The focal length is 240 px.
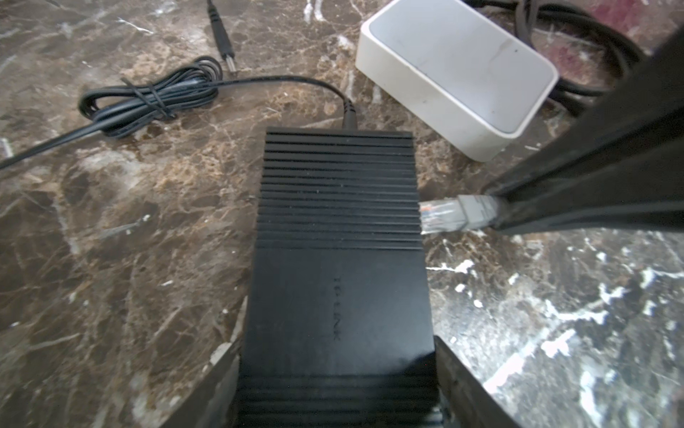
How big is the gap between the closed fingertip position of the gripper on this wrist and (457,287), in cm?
6.6

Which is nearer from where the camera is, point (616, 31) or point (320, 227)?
point (320, 227)

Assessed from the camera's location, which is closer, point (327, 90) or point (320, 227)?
point (320, 227)

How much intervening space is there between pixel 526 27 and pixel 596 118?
0.454ft

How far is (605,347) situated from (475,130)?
0.12m

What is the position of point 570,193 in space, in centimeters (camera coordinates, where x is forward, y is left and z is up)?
(8.2, -7.9, 0.6)

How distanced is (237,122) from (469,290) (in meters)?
0.15

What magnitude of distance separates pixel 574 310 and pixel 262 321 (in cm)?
15.0

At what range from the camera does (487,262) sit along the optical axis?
0.12 metres

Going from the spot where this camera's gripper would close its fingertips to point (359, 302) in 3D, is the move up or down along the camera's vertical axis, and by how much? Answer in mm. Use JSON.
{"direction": "up", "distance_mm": 22}

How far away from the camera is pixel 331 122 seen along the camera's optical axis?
0.14 m

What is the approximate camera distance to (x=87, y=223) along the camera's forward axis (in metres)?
0.11

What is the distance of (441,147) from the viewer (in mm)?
142

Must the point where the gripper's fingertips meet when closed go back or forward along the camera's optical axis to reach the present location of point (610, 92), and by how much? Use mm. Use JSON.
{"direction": "back", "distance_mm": 20}

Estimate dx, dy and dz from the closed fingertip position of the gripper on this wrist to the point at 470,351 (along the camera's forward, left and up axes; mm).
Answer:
(15, -61, -8)

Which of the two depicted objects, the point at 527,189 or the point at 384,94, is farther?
the point at 384,94

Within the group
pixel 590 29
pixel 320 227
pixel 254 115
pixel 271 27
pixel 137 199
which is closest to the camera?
pixel 320 227

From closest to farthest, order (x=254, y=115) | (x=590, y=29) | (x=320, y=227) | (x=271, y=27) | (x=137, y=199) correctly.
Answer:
(x=320, y=227) → (x=137, y=199) → (x=254, y=115) → (x=271, y=27) → (x=590, y=29)

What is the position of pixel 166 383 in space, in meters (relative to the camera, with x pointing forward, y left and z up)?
(0.096, 0.069, -0.064)

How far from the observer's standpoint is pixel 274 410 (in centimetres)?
7.3

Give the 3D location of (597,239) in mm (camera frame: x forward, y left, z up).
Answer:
(134, -145, -13)

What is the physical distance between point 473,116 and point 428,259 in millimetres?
73

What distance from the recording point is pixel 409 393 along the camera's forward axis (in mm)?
77

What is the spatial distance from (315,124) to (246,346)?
110mm

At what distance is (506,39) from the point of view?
144 millimetres

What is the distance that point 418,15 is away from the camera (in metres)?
0.14

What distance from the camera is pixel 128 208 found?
116 mm
